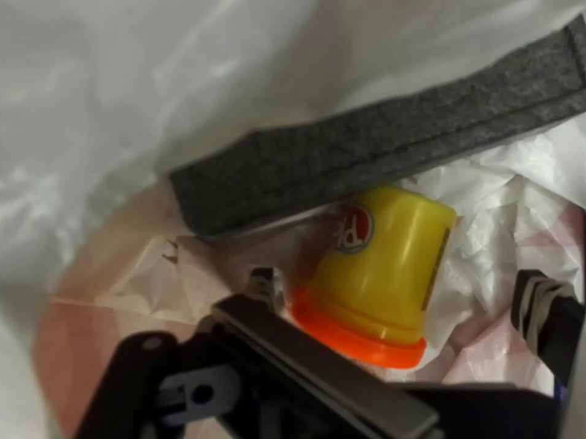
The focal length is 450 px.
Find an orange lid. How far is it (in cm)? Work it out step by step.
Location: (375, 352)
Edge pixels: (291, 309), (419, 361)
Span in the image = √((419 − 291)² + (361 − 309)²) = 138 px
True span ≈ 4.9 cm
Depth = focal length × true span ÷ span in the image = 450 × 4.9 ÷ 138 = 16.0 cm
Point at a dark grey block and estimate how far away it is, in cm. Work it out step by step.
Location: (291, 168)
Edge pixels: (378, 103), (404, 176)
Span in the image = √((404 − 378)² + (176 − 103)²) = 77 px
True span ≈ 2.3 cm
Depth = focal length × true span ÷ span in the image = 450 × 2.3 ÷ 77 = 13.4 cm
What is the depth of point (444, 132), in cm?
13.2
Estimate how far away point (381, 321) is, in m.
0.149
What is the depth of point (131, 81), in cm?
14.9
